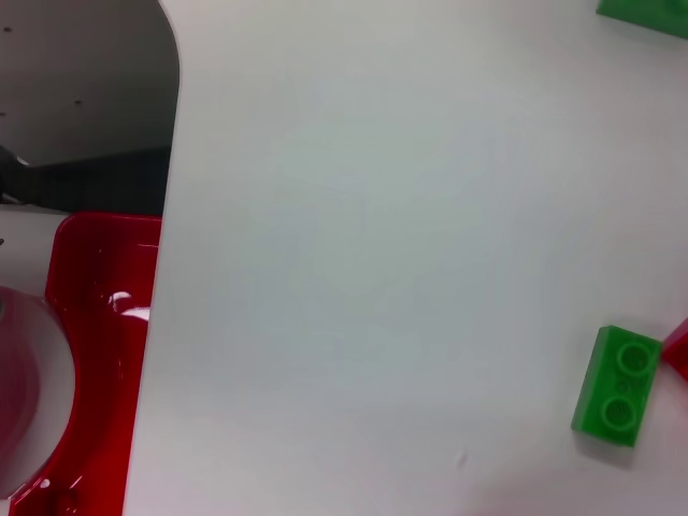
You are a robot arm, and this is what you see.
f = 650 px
In this image, the depth of point (583, 469) is roughly 18.9 centimeters.
The camera depth at point (92, 435) is 66.5 centimeters.
As far as I can tell, point (378, 438) is 19.3 centimeters from the camera.
